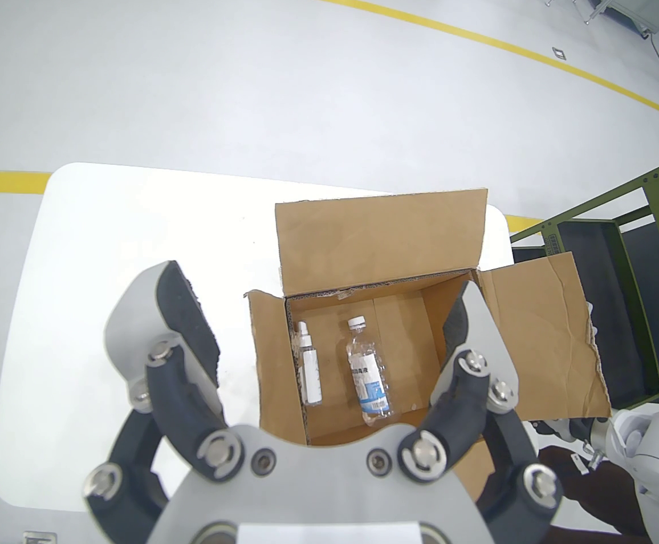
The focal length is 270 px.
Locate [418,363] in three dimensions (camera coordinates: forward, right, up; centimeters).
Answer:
(53.1, 17.3, -17.8)

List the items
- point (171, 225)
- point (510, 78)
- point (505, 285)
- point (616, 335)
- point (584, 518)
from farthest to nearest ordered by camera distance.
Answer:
point (510, 78), point (584, 518), point (616, 335), point (171, 225), point (505, 285)

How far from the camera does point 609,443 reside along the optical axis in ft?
1.174

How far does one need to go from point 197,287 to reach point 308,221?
11.09 inches

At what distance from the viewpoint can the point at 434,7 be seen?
6.094 ft

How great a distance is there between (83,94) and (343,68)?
1312 mm

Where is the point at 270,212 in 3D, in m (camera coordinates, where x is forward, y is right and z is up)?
(0.552, -0.120, 0.121)

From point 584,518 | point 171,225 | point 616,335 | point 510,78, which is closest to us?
point 171,225

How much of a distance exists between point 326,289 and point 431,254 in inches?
6.24

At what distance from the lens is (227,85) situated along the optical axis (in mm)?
1310

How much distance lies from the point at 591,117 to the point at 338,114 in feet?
6.935

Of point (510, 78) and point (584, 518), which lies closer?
point (584, 518)

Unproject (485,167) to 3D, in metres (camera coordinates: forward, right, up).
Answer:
(1.567, 0.910, 0.610)

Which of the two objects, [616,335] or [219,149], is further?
[219,149]

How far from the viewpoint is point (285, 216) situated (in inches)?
12.56

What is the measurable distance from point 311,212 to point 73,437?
1.677ft

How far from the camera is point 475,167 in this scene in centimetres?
154.7

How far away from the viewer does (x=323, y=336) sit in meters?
0.507

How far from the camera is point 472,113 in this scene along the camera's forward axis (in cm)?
165.7

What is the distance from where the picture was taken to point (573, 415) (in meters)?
0.353

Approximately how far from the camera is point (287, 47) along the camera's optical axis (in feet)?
4.772

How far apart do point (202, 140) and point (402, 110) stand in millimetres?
1096

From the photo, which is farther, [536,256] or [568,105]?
[568,105]
